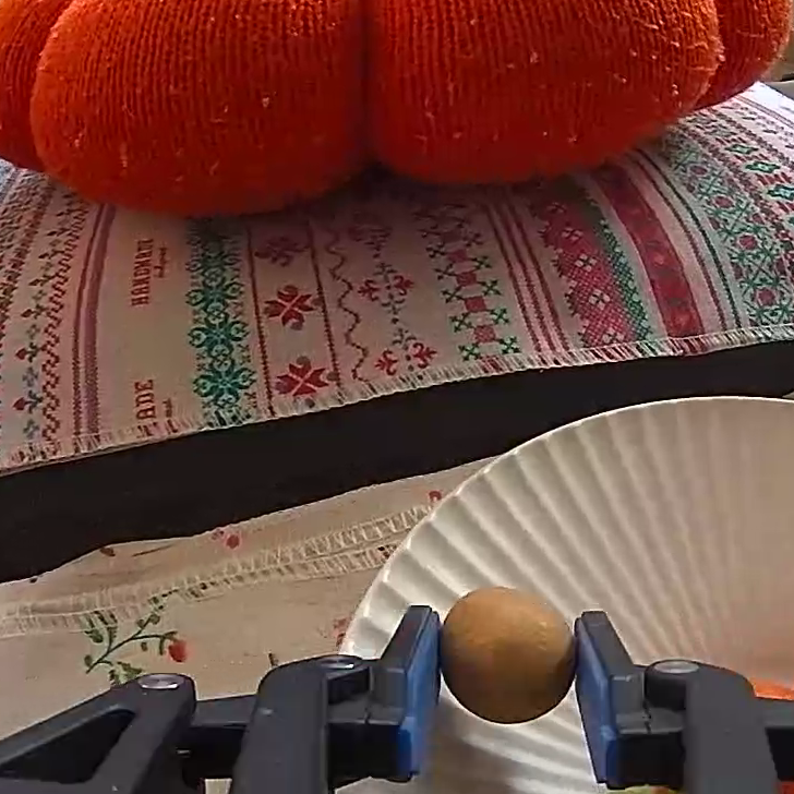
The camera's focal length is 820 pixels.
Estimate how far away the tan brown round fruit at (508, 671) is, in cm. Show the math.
True span ≈ 2.5 cm
Opposite edges: (508, 588), (508, 723)
Span in the image = 723 − 588 = 135 px
Distance = focal length × true span ÷ span in the image = 820 × 2.5 ÷ 135 = 15.2 cm
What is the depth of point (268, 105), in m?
0.217
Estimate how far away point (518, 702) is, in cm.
14.2
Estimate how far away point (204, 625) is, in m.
0.207
